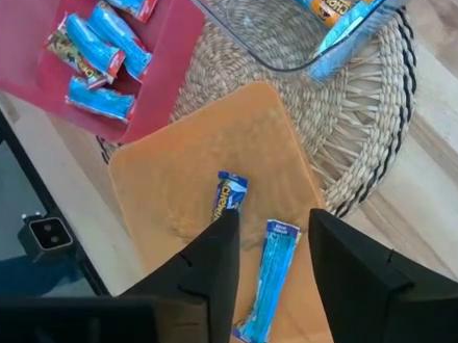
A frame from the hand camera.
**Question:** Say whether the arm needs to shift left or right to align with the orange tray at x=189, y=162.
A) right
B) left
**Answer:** B

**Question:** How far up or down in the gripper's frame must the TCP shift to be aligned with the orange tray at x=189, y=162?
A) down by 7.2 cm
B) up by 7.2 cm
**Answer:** A

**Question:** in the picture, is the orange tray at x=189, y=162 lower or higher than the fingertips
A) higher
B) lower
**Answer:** A

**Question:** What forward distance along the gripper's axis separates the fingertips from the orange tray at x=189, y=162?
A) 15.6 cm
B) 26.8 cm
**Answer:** B

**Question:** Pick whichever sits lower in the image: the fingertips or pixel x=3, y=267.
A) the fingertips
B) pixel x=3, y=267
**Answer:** B

